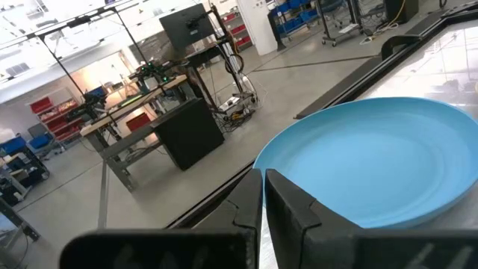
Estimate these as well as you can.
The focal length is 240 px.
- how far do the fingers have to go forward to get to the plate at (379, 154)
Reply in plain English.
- Ignoring sideways offset, the plate at (379, 154) is ahead of the fingertips along the tool axis by 0.185 meters.
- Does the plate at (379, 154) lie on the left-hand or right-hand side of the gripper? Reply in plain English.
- To center on the plate at (379, 154), the arm must translate right.
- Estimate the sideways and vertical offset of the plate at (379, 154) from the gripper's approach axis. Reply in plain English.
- To center the plate at (379, 154) on the tool axis, the gripper moves 0.165 meters to the right and 0.070 meters down.
